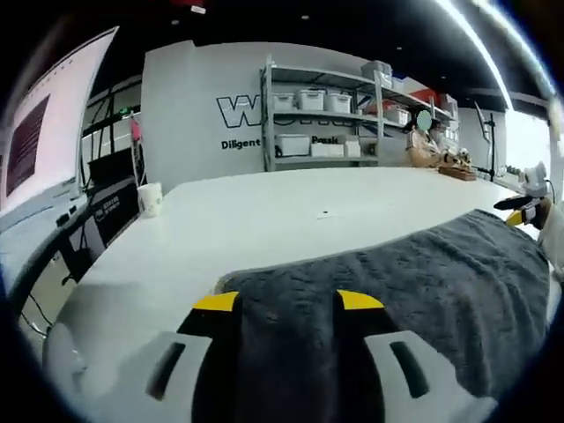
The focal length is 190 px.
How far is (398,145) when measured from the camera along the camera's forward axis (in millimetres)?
1476

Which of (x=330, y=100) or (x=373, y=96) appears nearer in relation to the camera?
(x=330, y=100)

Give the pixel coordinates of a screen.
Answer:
(53, 132)

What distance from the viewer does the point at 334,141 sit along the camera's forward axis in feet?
8.909

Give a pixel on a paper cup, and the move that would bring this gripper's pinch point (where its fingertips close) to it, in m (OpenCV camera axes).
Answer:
(150, 198), offset (-0.344, -0.083, 0.261)

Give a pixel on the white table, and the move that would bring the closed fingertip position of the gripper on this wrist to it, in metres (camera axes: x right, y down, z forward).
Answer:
(264, 211), offset (-0.043, -0.050, 0.282)

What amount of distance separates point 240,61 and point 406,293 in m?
2.939

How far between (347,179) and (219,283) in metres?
0.639

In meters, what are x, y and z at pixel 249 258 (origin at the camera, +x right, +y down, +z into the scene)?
(-0.048, 0.063, 0.243)

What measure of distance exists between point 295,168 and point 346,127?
1.130 m

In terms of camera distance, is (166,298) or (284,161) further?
(284,161)

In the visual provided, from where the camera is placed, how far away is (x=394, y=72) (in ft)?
8.389

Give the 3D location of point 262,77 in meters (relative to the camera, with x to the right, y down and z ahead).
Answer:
(-0.325, -1.848, 2.086)

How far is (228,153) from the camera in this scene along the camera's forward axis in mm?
2376

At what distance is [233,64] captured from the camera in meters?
1.931

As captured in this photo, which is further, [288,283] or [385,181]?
[385,181]

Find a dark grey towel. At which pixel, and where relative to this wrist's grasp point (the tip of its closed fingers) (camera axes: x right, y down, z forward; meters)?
(423,291), offset (0.151, 0.036, 0.022)

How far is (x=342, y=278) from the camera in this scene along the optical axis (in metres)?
0.189

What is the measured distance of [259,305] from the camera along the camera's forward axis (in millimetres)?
159

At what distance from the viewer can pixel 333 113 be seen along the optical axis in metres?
1.920

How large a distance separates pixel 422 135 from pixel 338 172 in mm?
1151
